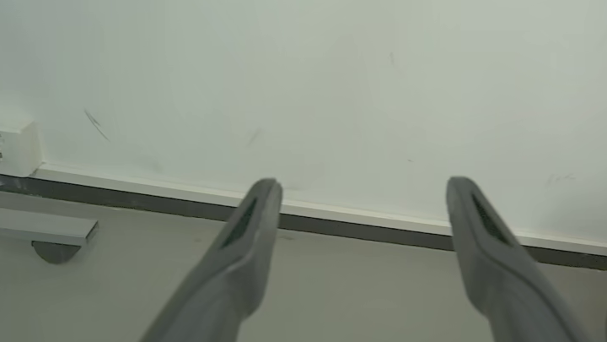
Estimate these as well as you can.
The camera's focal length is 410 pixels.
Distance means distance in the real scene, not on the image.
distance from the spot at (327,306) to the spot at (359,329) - 66 millimeters
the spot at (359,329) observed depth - 651 millimeters
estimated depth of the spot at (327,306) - 684 millimeters
